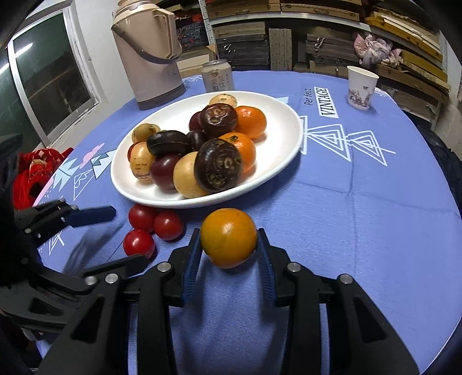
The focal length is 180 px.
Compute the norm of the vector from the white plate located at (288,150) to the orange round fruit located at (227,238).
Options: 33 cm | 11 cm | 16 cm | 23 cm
11 cm
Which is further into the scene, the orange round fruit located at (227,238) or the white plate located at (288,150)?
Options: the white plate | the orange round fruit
the white plate
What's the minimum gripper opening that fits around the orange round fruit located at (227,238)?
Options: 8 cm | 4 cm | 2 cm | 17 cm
4 cm
